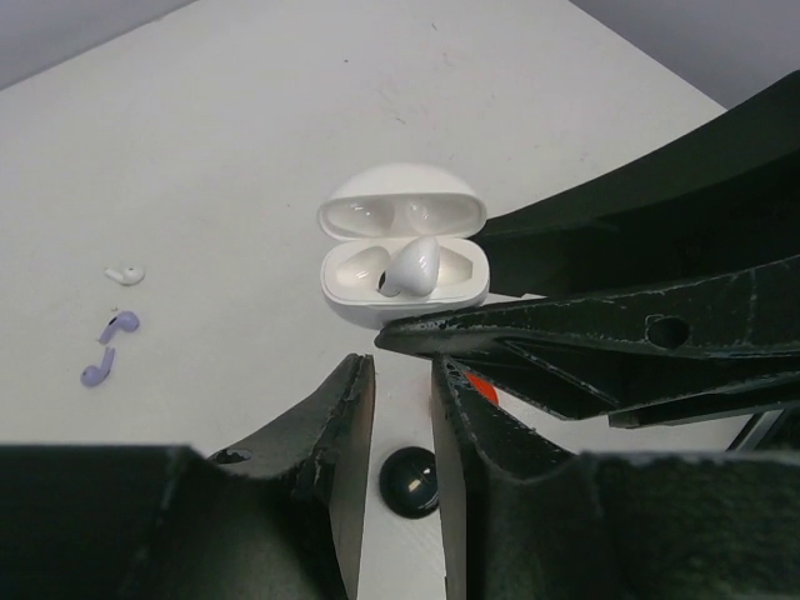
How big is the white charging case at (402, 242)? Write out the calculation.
Physical span ≈ 4.2 cm
Endpoints: (398, 163), (407, 316)
Span in pixels = √((407 − 398)² + (316 − 163)²) = 153 px
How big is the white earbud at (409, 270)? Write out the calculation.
Physical span ≈ 1.3 cm
Endpoints: (409, 244), (409, 294)
Span in pixels = 294 − 244 = 50 px
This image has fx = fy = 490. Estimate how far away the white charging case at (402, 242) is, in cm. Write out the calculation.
Distance from the camera = focal length × physical span ÷ span in pixels = 490 × 4.2 ÷ 153 = 13.5 cm
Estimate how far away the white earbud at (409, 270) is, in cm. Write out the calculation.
Distance from the camera = focal length × physical span ÷ span in pixels = 490 × 1.3 ÷ 50 = 12.7 cm
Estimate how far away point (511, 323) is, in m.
0.134
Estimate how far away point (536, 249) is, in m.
0.151
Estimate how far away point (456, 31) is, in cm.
56.0
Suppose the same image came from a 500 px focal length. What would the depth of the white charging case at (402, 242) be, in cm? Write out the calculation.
Distance from the camera = focal length × physical span ÷ span in pixels = 500 × 4.2 ÷ 153 = 13.7 cm
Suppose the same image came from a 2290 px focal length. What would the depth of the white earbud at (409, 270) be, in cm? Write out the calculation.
Distance from the camera = focal length × physical span ÷ span in pixels = 2290 × 1.3 ÷ 50 = 59.5 cm
